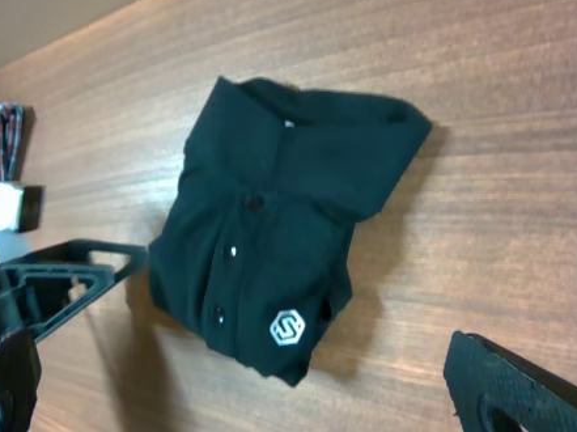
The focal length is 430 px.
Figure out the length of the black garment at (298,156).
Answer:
216 mm
